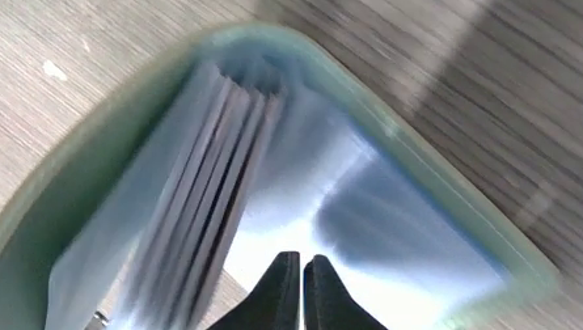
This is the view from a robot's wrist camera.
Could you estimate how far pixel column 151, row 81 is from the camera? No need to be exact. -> around 12 cm
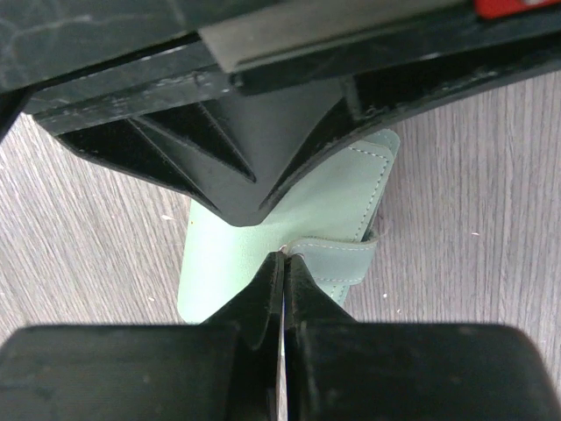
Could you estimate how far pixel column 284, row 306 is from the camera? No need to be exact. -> around 10 cm
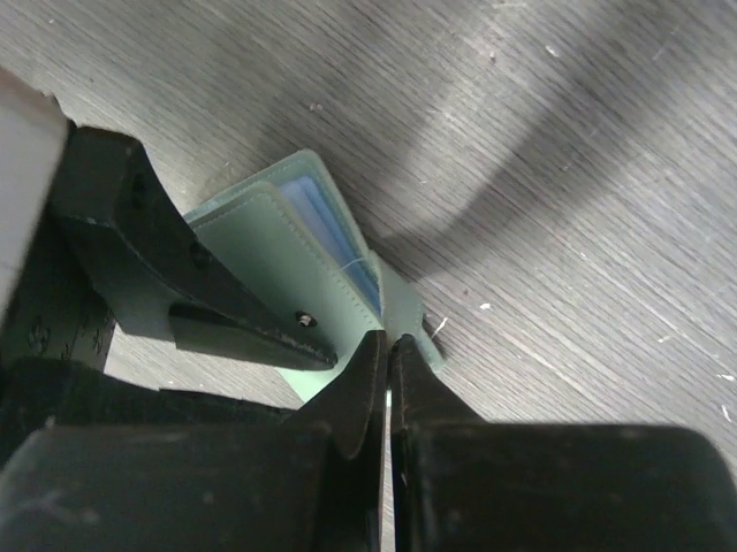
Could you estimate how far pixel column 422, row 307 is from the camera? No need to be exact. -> around 20 cm
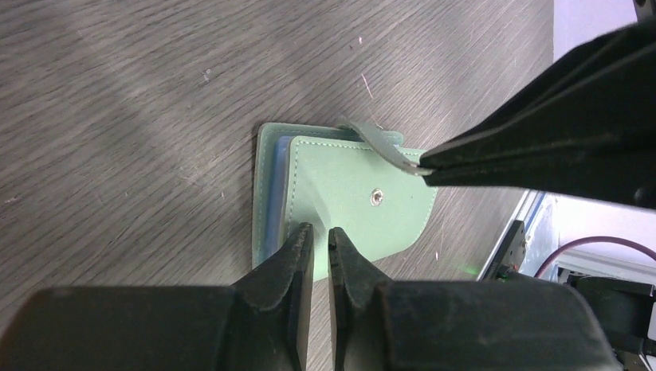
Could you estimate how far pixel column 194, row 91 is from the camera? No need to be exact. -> around 13 cm
